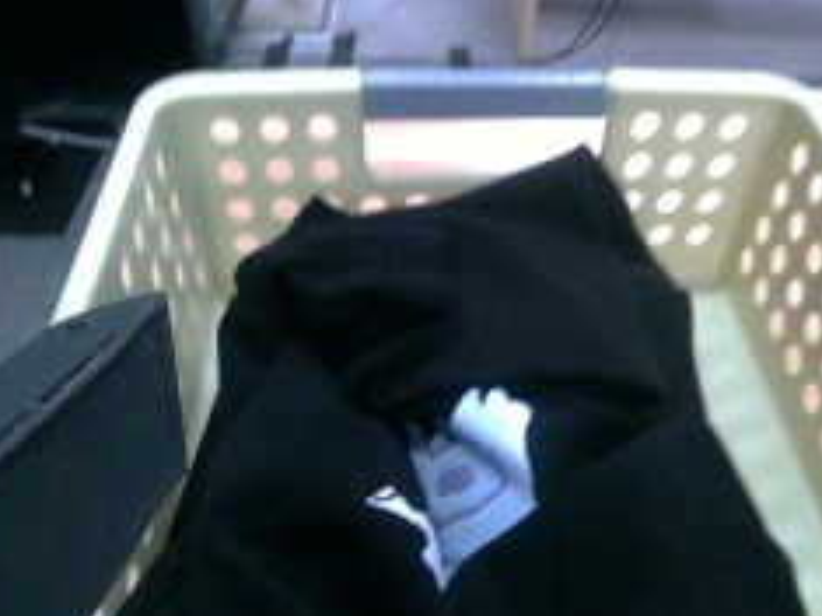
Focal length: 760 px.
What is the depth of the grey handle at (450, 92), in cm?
24.0
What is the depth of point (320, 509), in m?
0.159
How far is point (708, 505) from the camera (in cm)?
14.5
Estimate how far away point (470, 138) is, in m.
0.261
